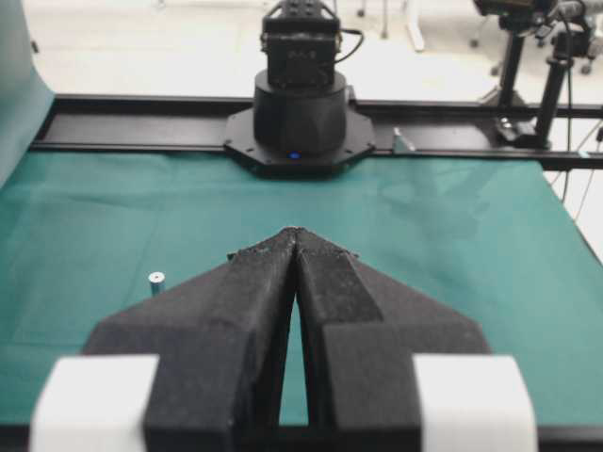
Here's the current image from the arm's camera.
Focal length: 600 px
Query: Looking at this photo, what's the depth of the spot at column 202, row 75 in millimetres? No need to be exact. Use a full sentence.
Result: From the lens, the spot at column 202, row 75 is about 2900 millimeters away.
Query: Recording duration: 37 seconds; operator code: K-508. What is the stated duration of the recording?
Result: 37 seconds
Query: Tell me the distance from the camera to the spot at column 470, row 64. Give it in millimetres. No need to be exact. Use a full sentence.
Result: In this image, the depth of the spot at column 470, row 64 is roughly 3129 millimeters.
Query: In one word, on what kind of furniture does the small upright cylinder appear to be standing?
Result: Table
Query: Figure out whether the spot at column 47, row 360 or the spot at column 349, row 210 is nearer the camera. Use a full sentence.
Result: Checking the spot at column 349, row 210 against the spot at column 47, row 360, the one with less depth is the spot at column 47, row 360.
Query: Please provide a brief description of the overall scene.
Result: A gripper with two dark fingers extends into the foreground above a mostly empty work surface. A small upright cylinder stands on the left, and a black mechanical base is mounted at the far edge. Part of a bright floor is visible in the background.
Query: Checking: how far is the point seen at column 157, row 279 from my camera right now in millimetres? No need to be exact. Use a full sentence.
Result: Seen from the camera, the point seen at column 157, row 279 lies at a depth of 486 millimeters.
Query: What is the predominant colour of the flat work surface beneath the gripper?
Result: Dark green or teal
